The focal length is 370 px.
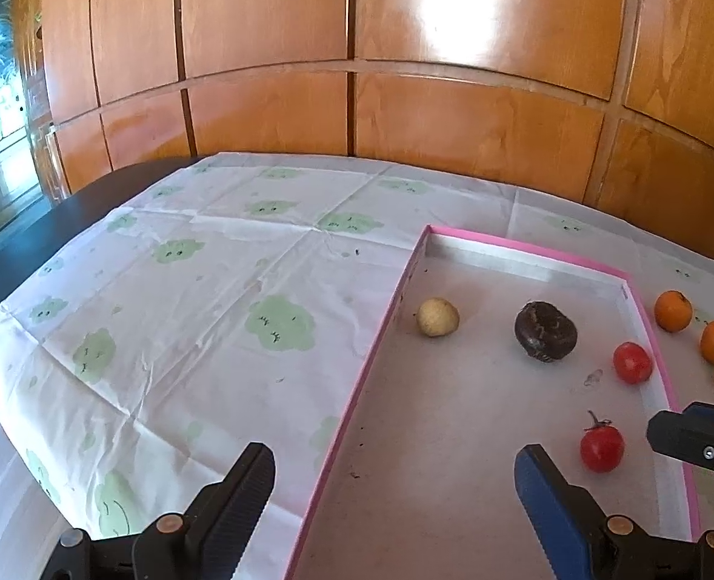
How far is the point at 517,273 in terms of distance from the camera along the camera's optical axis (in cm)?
30.8

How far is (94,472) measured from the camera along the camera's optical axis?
0.560 feet

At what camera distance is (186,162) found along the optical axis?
67.3cm

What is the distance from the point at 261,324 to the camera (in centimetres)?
27.2

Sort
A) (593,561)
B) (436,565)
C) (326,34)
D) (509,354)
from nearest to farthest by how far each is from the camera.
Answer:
(593,561)
(436,565)
(509,354)
(326,34)

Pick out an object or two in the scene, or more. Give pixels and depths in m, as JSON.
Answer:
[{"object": "stemmed tomato", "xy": [601, 449], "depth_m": 0.149}, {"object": "dark brown fruit", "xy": [545, 331], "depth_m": 0.215}, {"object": "yellow fruit", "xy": [437, 317], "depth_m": 0.236}, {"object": "pink-rimmed white tray", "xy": [524, 246], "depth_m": 0.299}, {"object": "wooden panel wall", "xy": [457, 104], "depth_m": 0.486}]

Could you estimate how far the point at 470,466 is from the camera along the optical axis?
0.559 ft

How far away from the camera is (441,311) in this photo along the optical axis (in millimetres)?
237

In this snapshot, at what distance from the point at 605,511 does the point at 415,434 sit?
4.63 inches

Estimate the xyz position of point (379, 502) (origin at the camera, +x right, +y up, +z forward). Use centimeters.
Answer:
(0.9, -10.1, 15.8)

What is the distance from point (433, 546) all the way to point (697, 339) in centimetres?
33.0

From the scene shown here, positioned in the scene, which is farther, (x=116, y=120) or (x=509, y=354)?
(x=116, y=120)

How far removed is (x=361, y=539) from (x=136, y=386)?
0.610ft

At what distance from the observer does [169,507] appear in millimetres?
157

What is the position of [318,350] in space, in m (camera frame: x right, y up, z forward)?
(-0.026, -0.040, 0.248)

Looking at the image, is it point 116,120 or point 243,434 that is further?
point 116,120

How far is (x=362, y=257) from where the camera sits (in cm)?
33.4

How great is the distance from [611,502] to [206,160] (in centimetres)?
76.4
